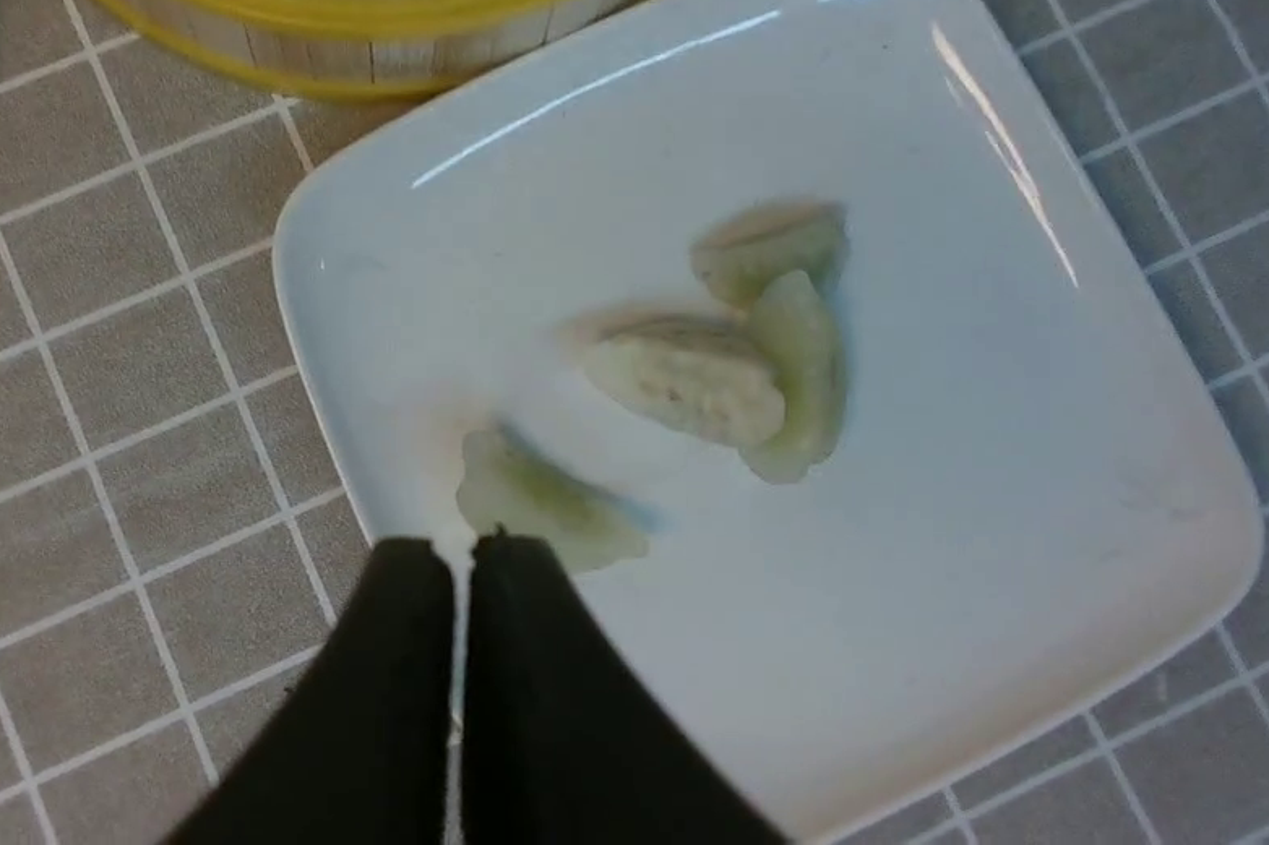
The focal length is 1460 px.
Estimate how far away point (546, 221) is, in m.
0.448
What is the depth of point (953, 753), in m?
0.421
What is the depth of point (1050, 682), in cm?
42.6
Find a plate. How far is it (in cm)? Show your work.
Location: (870, 620)
Endpoints: (555, 46), (959, 772)
Apparent span = sqrt((959 - 555)^2 + (772 - 46)^2) = 831 px
Actual span: about 24.1 cm
Distance from the camera = focal length * actual span / apparent span = 1460 * 24.1 / 831 = 42.3 cm
